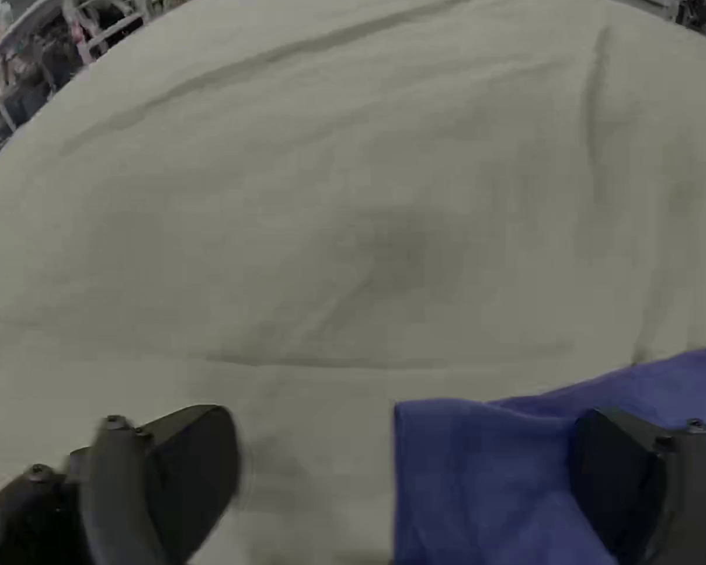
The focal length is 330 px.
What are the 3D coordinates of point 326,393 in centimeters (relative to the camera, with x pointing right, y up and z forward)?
(-1.0, -3.8, 11.0)

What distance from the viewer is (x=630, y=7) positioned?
443 millimetres

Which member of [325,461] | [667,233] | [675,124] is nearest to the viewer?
[325,461]

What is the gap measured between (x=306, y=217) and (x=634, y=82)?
13.26 inches

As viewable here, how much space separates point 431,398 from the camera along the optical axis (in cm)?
10.6

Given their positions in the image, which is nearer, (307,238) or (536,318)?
(536,318)

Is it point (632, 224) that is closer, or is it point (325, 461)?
point (325, 461)

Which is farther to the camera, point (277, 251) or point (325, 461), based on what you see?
point (277, 251)

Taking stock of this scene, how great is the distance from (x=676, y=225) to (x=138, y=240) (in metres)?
0.296

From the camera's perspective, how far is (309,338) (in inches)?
4.76

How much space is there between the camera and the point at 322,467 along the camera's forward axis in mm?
98

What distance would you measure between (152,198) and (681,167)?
348 millimetres

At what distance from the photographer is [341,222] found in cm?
14.6

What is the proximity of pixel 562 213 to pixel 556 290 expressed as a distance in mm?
44

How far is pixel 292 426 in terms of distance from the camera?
10.6cm

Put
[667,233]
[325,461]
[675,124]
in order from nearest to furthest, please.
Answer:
[325,461] < [667,233] < [675,124]

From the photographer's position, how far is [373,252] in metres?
0.136

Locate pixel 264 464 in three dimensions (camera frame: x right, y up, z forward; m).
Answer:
(-0.031, -0.061, 0.100)

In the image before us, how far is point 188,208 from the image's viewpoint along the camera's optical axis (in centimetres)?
16.5

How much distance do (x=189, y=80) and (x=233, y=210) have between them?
8.49 inches

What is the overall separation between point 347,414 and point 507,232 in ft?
0.324

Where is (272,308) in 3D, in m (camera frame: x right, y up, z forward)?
(-0.031, -0.010, 0.129)

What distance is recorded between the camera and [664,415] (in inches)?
3.18
